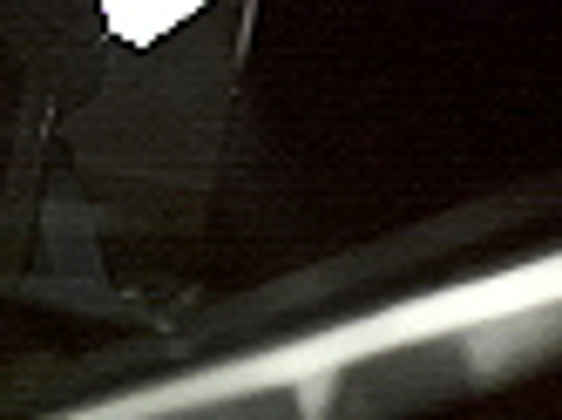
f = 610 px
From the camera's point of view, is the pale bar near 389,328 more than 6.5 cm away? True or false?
True
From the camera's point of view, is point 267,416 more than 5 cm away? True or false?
True
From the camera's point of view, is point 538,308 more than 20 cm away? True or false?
False
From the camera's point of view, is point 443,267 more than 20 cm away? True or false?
False
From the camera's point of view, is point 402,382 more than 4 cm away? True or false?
True
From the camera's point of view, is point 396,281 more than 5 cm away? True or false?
True
